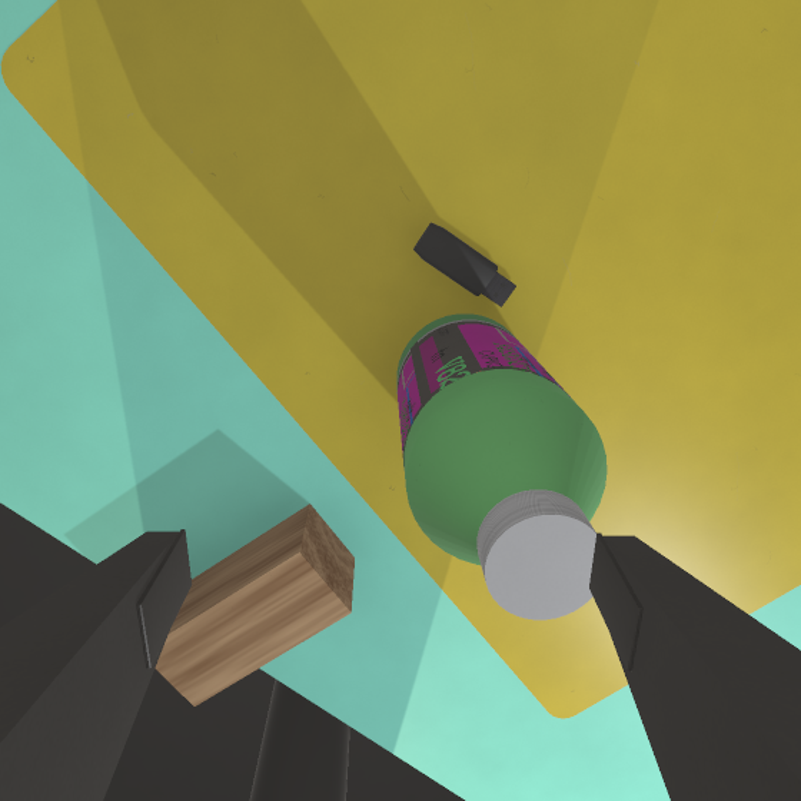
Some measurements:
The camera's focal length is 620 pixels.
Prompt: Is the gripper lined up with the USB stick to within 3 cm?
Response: no

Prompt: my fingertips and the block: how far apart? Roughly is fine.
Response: My estimate: 19 cm.

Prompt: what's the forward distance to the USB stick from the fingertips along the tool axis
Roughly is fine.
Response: Approx. 18 cm.

